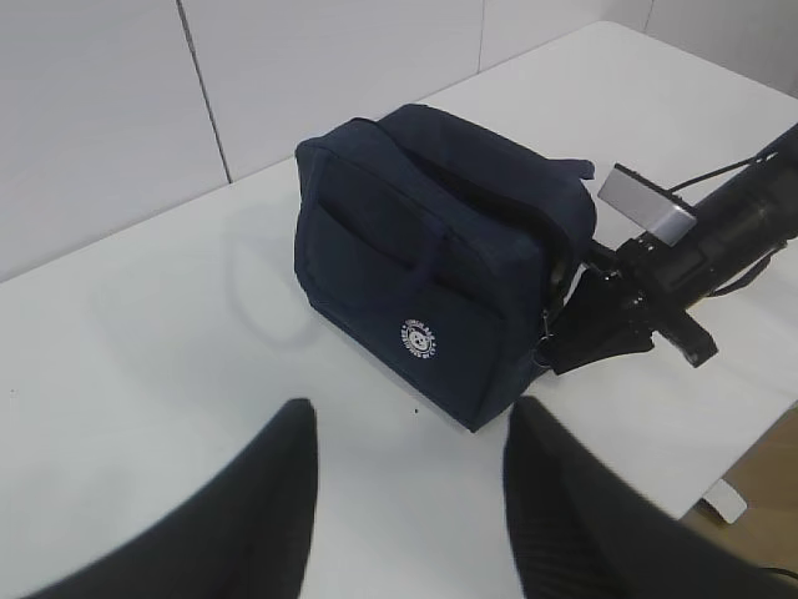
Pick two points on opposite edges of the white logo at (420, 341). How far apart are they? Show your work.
True size: about 3.4 cm
Endpoints: (405, 321), (431, 356)
Apparent size = sqrt((431 - 405)^2 + (356 - 321)^2) = 44 px
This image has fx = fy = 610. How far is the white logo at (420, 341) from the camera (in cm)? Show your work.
Depth = focal length * true size / apparent size = 610 * 3.4 / 44 = 47.1 cm
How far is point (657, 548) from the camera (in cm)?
7.0
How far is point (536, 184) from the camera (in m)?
0.422
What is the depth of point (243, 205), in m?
0.704
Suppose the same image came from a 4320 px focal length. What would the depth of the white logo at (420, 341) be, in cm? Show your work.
Depth = focal length * true size / apparent size = 4320 * 3.4 / 44 = 333.8 cm
